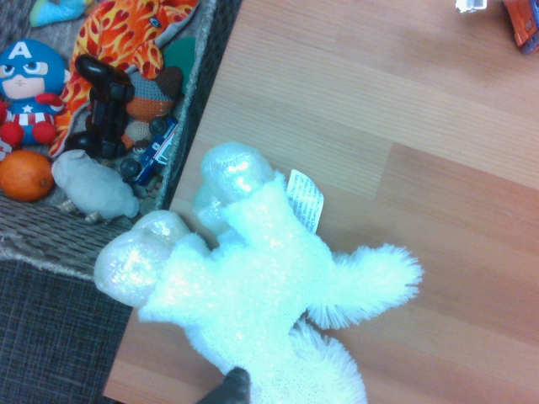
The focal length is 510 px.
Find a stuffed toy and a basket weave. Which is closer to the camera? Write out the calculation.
Stuffed toy: at (34, 75), depth ≈ 75.6 cm
Basket weave: at (53, 240), depth ≈ 59.7 cm
Comparison: 59.7 < 75.6
Answer: basket weave
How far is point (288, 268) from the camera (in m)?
0.288
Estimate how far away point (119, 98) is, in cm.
74.7
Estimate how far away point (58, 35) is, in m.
0.827
